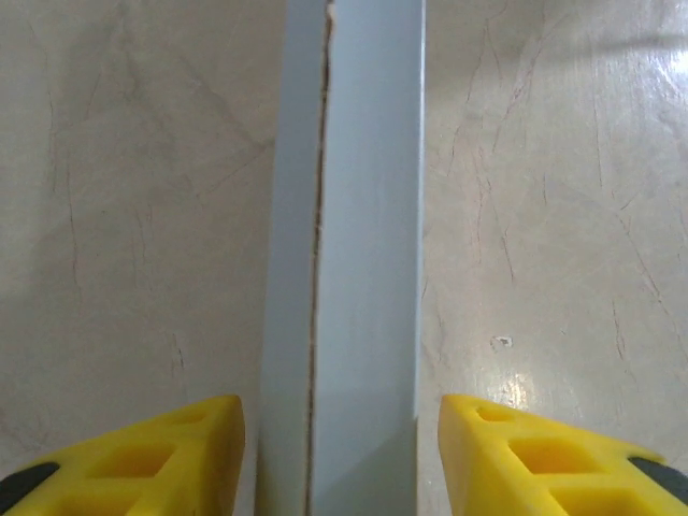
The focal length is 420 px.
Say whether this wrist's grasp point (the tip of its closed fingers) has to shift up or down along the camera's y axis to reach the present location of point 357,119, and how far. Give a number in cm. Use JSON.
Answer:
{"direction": "up", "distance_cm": 6.4}

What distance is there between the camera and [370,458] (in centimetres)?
7.8

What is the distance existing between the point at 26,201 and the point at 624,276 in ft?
1.05

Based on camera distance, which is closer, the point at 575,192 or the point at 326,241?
the point at 326,241

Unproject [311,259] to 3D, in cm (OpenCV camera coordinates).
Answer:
(-0.5, 0.0, 8.0)

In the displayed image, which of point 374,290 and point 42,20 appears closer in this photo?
point 374,290

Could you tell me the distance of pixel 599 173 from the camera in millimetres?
251

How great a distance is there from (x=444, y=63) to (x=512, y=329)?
156mm

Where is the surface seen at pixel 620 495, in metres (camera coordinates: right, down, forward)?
(0.039, 0.032, 0.057)

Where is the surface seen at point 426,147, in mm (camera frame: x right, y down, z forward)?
(49, -62, 236)

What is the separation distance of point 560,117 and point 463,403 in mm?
231

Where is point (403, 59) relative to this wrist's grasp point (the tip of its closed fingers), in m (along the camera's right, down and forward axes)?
(0.014, -0.080, 0.001)

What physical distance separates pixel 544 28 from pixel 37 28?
0.29 metres

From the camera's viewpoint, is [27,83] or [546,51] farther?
[546,51]

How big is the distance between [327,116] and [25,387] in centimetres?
19.4

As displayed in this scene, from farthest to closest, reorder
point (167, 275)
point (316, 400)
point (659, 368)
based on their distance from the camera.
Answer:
1. point (659, 368)
2. point (167, 275)
3. point (316, 400)

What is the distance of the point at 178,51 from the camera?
0.22 meters

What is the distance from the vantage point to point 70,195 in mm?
203

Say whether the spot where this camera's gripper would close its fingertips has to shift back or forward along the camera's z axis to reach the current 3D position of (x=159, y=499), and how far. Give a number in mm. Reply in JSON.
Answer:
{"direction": "back", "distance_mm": 37}

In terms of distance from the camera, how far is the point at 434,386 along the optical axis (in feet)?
0.71

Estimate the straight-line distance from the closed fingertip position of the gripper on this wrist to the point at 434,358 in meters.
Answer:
0.14

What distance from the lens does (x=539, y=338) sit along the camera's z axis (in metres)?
0.23

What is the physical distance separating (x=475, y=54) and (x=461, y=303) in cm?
14.8

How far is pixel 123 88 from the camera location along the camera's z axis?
0.703 ft

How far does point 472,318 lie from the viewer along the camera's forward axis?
0.23 metres

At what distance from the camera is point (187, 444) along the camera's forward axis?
0.07 metres

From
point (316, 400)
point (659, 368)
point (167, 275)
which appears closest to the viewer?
point (316, 400)
